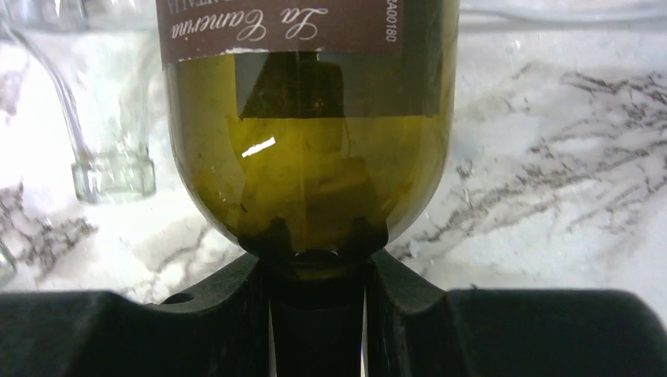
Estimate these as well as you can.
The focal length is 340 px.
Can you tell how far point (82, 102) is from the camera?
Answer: 7.3 inches
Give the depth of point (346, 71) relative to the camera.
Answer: 2.9 inches
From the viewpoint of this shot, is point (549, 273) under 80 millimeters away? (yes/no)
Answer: No
